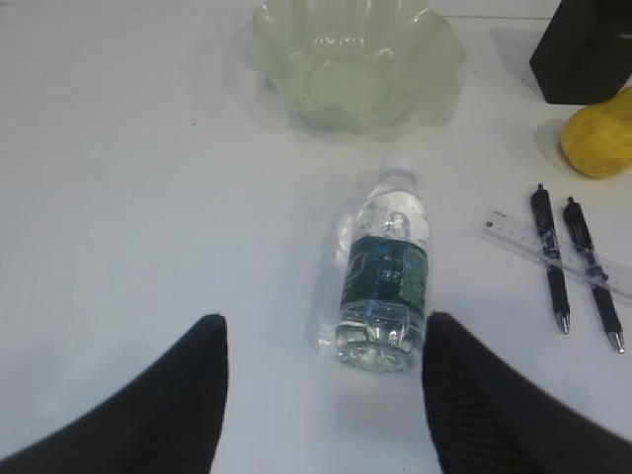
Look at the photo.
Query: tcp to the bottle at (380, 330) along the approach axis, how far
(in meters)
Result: Approx. 0.17 meters.
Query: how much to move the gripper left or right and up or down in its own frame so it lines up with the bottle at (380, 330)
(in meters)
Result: Shift 0.04 meters to the right and 0.11 meters down.
